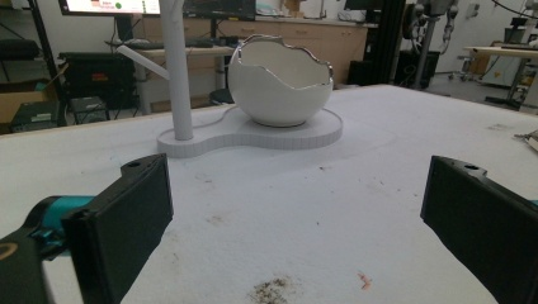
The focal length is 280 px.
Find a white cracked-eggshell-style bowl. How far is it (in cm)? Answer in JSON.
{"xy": [279, 81], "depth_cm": 30.1}
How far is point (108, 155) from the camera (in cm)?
29.3
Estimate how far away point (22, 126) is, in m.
1.153
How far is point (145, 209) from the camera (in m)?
0.076
